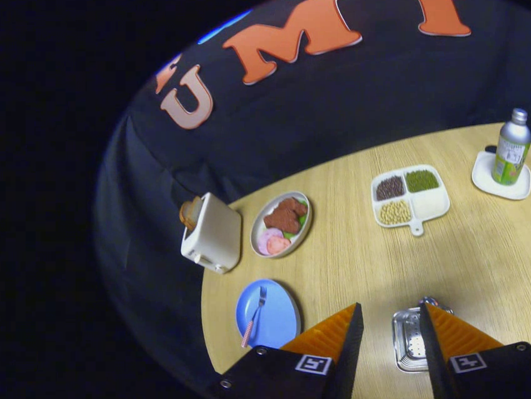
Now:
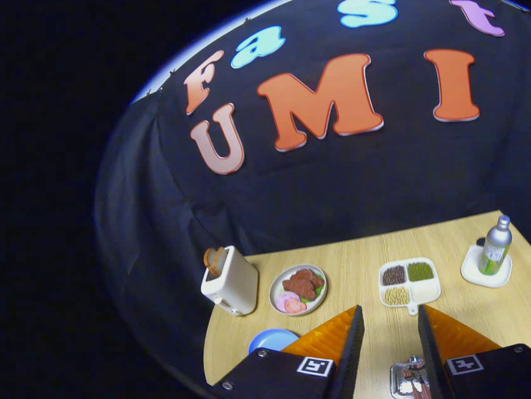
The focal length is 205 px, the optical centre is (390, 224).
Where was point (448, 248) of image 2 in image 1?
[452, 155]
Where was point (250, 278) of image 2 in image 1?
[231, 225]
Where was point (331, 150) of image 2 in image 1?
[305, 71]
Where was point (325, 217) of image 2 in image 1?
[307, 143]
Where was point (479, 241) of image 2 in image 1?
[488, 148]
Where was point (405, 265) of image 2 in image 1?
[403, 175]
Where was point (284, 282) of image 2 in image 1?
[266, 219]
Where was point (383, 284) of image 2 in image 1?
[377, 199]
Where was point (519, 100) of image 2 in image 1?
[511, 24]
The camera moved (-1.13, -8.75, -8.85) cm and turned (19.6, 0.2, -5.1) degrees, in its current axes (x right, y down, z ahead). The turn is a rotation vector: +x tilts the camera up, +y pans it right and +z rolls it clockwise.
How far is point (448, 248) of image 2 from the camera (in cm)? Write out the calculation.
In image 1: (452, 155)
Lens distortion: too large to triangulate
Depth ~ 58.8 cm
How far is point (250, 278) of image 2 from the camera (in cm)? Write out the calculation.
In image 1: (231, 225)
Lens distortion: too large to triangulate
Depth ~ 54.3 cm
